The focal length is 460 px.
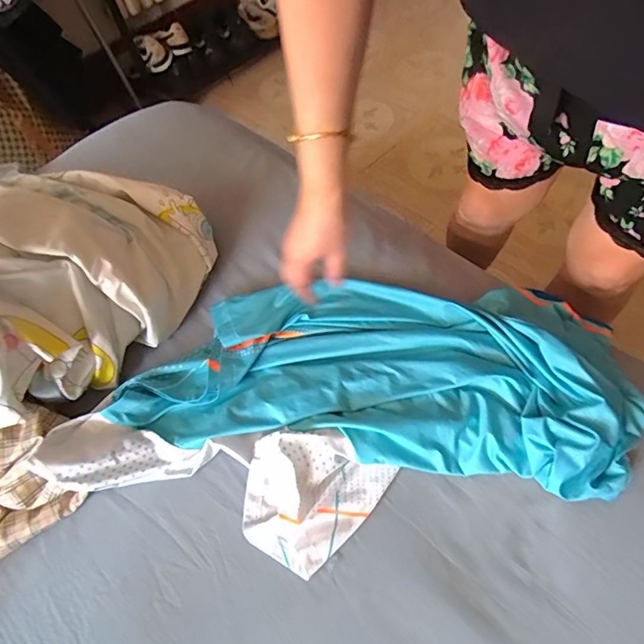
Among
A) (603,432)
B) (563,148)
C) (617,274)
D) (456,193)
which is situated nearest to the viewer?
(603,432)

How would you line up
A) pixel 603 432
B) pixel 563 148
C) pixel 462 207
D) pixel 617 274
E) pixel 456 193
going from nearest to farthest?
pixel 603 432
pixel 563 148
pixel 617 274
pixel 462 207
pixel 456 193

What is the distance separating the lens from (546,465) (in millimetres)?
499

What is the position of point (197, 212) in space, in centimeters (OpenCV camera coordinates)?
(-18.8, -16.5, 69.2)

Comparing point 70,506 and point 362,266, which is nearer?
point 70,506

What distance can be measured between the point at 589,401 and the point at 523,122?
13.18 inches

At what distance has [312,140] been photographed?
45.7 cm

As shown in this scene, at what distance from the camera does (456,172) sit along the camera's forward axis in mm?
1490

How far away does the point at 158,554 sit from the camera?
1.685 feet

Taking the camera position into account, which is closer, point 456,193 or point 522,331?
point 522,331

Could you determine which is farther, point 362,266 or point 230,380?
point 362,266

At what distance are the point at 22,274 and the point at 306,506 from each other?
40.8 centimetres

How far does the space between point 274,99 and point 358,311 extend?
5.285 ft

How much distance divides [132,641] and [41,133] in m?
1.496

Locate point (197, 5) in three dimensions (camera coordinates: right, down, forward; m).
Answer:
(-0.566, -1.436, 2.088)

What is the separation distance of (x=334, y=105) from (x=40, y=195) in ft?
1.447

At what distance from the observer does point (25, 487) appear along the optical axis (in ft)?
1.786

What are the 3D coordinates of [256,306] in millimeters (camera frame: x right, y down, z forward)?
(-94, -22, 657)

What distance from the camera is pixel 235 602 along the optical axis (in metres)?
0.494

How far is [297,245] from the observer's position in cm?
52.9

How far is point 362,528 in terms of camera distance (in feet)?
1.689

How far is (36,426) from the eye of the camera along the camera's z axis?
557 mm

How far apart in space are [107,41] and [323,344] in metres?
1.854
